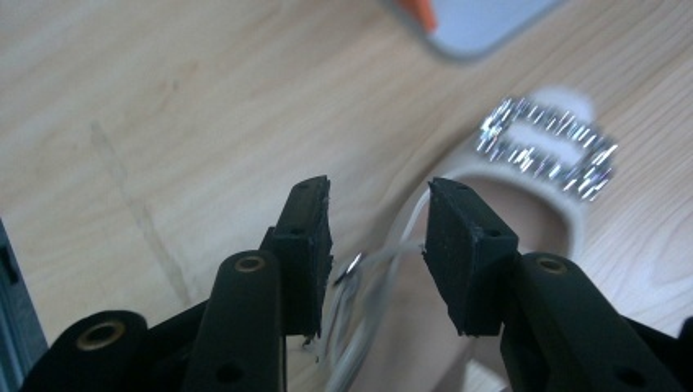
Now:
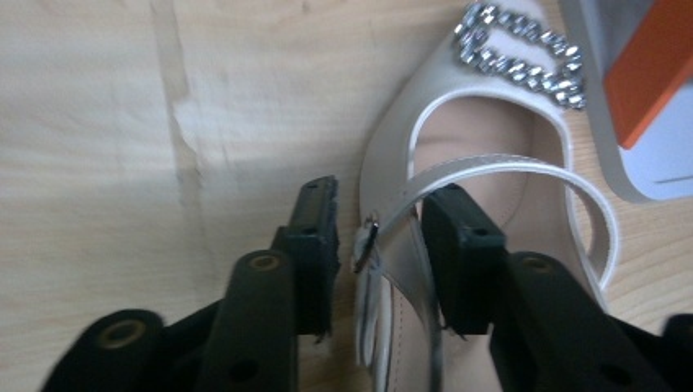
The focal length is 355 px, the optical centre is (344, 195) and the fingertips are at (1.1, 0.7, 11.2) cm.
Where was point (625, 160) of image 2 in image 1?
[440, 39]
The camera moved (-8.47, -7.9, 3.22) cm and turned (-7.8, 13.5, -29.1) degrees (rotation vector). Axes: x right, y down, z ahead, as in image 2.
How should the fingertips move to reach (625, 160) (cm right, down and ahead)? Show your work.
Same point in image 1: (440, 39)
Lens distortion: small
Corrected for the turn = (440, 39) rotated by (7.8, -13.5, 29.1) degrees = (435, 39)
Disparity in x = 435 - 625 = -190 px
Pixels from centre = 435 - 344 = 91 px
Depth = (focal length × move right - pixels from centre × move ahead) / disparity = (355 × (-8.47) - 91 × 3.22) / (-190) = (-3006.85 - 293.02) / (-190) = -3299.87 / (-190) = 17.4 cm
Right of the camera = (x - centre x) × depth / focal length = (625 - 344) × 17.4 / 355 = 13.8 cm
Down from the camera = (y - centre y) × depth / focal length = (160 - 195) × 17.4 / 355 = -1.7 cm
Offset = (right, down, depth) - fingertips = (13.8, -1.7, 17.4) - (1.1, 0.7, 11.2) = (12.7, -2.4, 6.2) cm
Is that point where the fingertips would close? no
